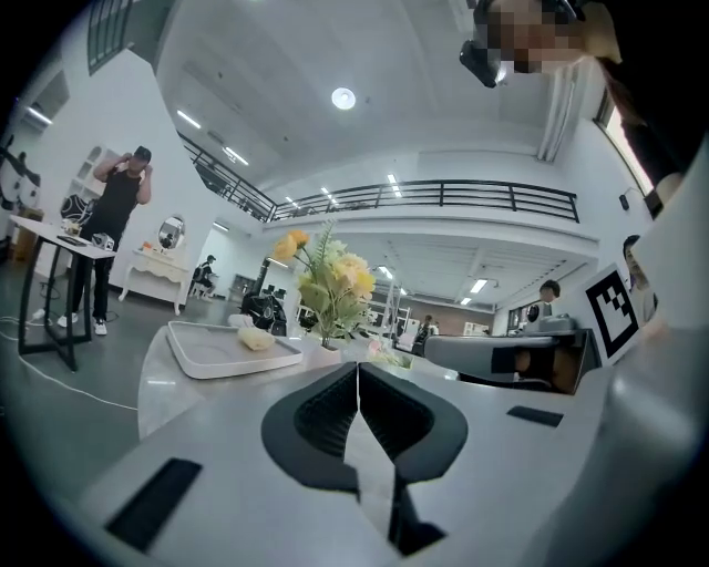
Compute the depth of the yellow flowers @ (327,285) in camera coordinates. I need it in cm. 25.0 centimeters
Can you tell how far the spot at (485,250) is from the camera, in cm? 261.3 centimeters
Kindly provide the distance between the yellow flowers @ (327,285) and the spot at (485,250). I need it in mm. 3439 millimeters
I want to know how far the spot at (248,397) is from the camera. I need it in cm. 20.7 centimeters
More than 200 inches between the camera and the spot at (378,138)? Nope
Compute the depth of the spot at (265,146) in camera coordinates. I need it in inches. 151.2 inches
